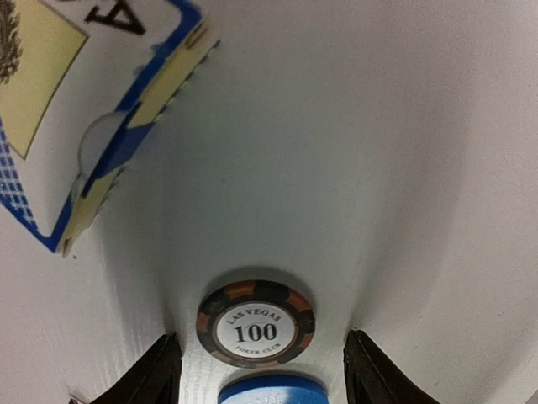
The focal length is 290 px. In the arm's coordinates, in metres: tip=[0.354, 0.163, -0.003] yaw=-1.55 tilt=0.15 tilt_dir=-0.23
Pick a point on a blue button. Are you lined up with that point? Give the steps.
Blue button: at (273, 389)
Going straight down, the gripper lands at: (260, 348)
Error right in the image: about 0.005 m
Error up in the image: about -0.022 m
Image right, in the arm's axes = (cos(yaw), sin(yaw)) = (cos(-1.55), sin(-1.55)) = (0.021, -1.000)
Image up, in the arm's axes = (-sin(yaw), cos(yaw)) = (1.000, 0.021)
Move = error right * image right + error up * image up = 0.005 * (0.021, -1.000) + (-0.022) * (1.000, 0.021) = (-0.022, -0.005) m
Goal = tip + move = (0.354, 0.163) + (-0.022, -0.005) = (0.332, 0.158) m
Distance to move = sqrt((-0.022)^2 + (-0.005)^2) = 0.023 m
Lined up (within 0.02 m)? 0.023 >= 0.02, so no
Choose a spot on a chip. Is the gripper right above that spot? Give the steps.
Chip: at (256, 324)
Going straight down, the gripper lands at: (260, 348)
Error right in the image: about -0.002 m
Error up in the image: about 0.012 m
Image right, in the arm's axes = (cos(yaw), sin(yaw)) = (cos(-1.55), sin(-1.55)) = (0.021, -1.000)
Image up, in the arm's axes = (-sin(yaw), cos(yaw)) = (1.000, 0.021)
Move = error right * image right + error up * image up = -0.002 * (0.021, -1.000) + 0.012 * (1.000, 0.021) = (0.012, 0.002) m
Goal = tip + move = (0.354, 0.163) + (0.012, 0.002) = (0.366, 0.165) m
Distance to move = sqrt(0.012^2 + 0.002^2) = 0.012 m
Lined up (within 0.02 m)? 0.012 < 0.02, so yes
